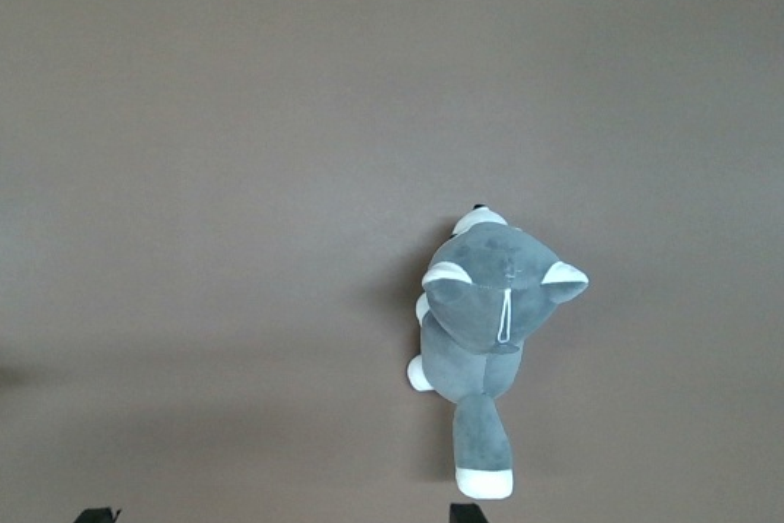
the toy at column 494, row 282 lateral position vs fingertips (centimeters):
right by 16
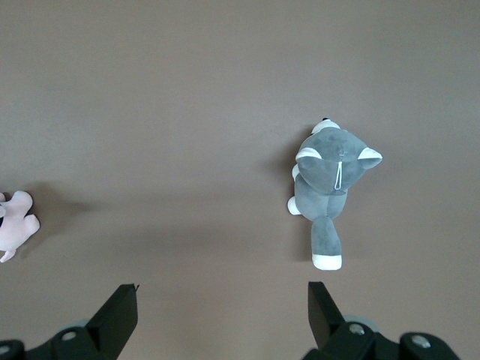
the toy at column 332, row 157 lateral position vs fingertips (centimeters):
right by 16
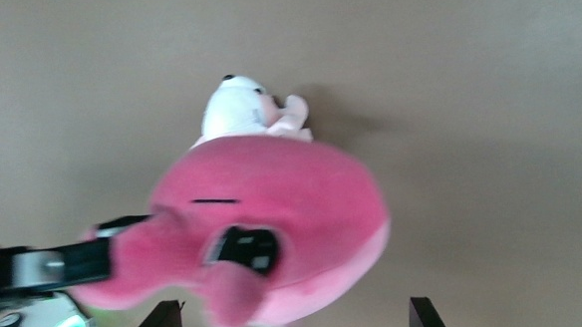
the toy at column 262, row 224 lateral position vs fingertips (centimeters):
left by 2
